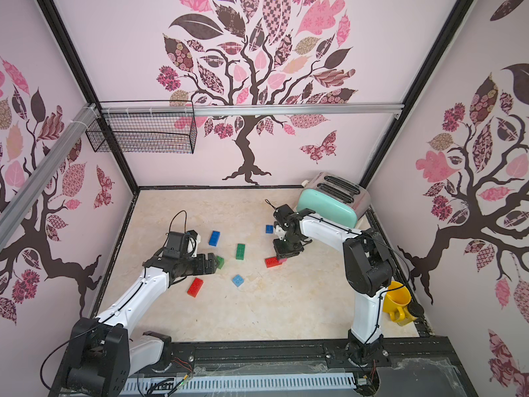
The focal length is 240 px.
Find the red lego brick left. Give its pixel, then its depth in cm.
(193, 289), 88.3 cm
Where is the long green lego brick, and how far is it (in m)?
(240, 247), 1.000 m
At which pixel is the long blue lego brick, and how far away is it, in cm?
(214, 241), 101.4 cm
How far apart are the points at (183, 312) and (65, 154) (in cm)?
63.5
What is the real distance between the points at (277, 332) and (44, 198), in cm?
83.1
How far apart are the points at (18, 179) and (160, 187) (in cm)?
68.1
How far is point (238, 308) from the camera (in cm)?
85.5
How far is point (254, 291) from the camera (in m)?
0.90
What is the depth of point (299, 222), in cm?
70.8
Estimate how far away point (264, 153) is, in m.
1.15
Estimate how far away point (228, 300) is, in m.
0.88
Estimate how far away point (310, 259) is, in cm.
97.9
